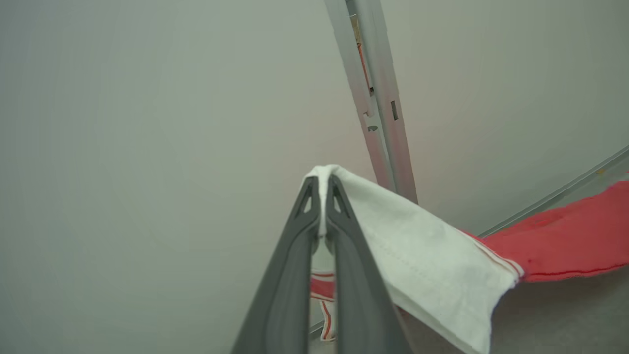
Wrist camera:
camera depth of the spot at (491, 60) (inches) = 16.6
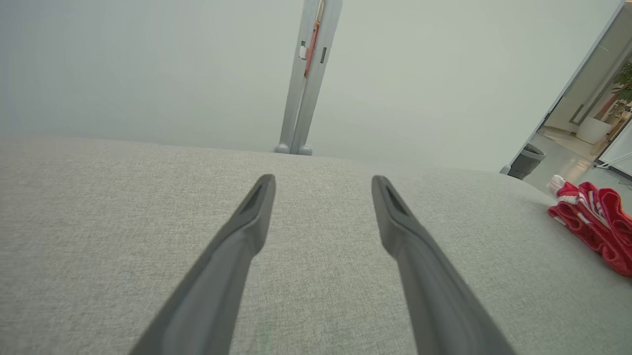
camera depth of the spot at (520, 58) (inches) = 29.2
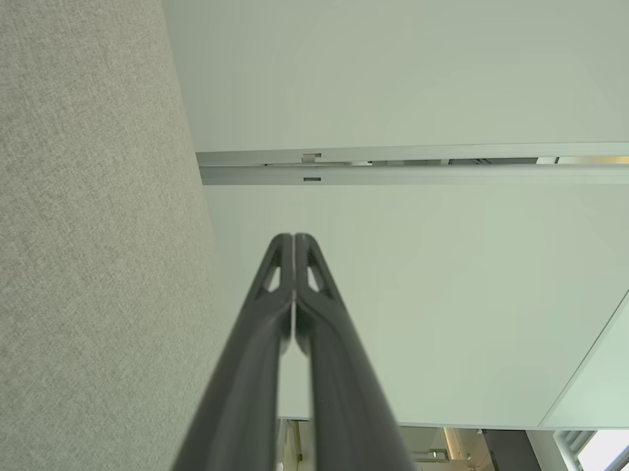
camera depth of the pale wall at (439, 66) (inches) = 24.5
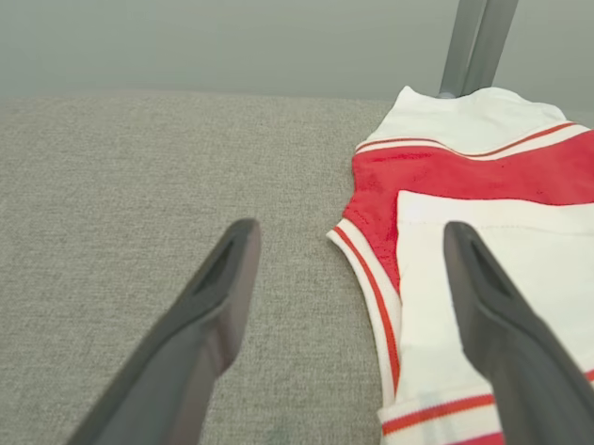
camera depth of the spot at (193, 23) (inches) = 22.9
